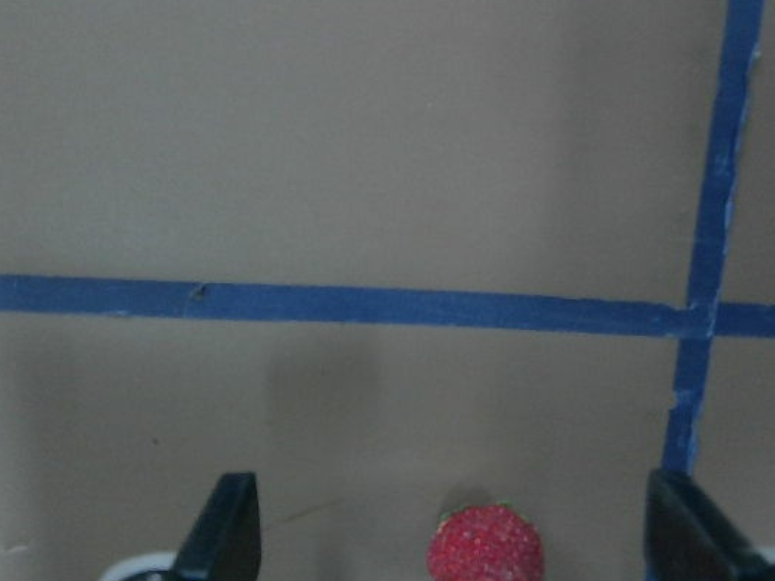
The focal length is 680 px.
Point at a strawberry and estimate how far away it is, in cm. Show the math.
Location: (485, 562)
Edges: (429, 571), (542, 560)
Span in the image = sqrt((542 - 429)^2 + (571 - 560)^2) = 114 px
Real span: about 3.1 cm
Distance = focal length * real span / span in the image = 680 * 3.1 / 114 = 18.5 cm
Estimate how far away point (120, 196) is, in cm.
17.4
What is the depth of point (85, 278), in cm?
17.7
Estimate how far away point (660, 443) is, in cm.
19.9
